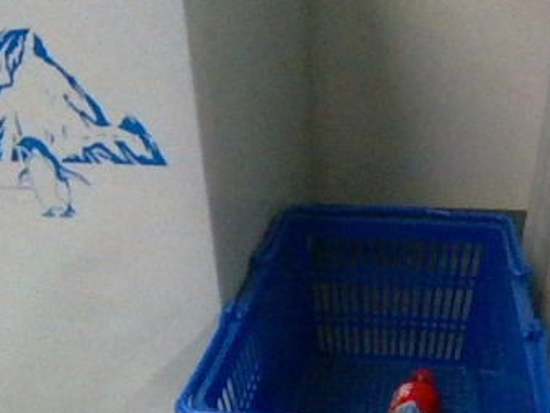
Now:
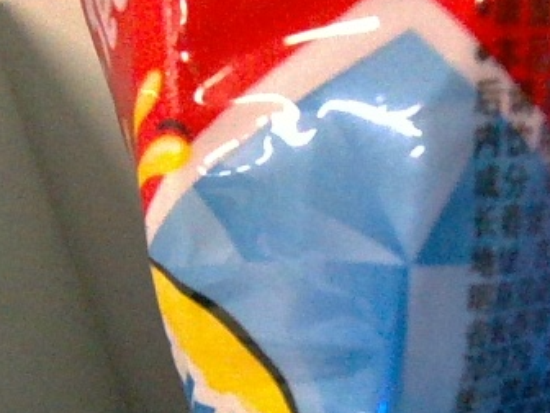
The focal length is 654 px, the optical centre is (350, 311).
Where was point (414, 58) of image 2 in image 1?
out of view
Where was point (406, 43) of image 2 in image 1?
out of view
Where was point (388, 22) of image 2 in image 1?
out of view
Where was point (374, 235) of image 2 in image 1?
out of view
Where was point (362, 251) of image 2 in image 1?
out of view
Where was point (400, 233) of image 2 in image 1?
out of view
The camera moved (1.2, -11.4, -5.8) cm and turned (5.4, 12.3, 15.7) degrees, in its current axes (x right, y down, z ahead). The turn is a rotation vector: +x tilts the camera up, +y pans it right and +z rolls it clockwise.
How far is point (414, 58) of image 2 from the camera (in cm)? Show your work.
In image 1: out of view, so can't triangulate
Estimated depth ≈ 5.7 cm
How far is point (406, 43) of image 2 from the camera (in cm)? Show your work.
In image 1: out of view, so can't triangulate
Estimated depth ≈ 5.7 cm
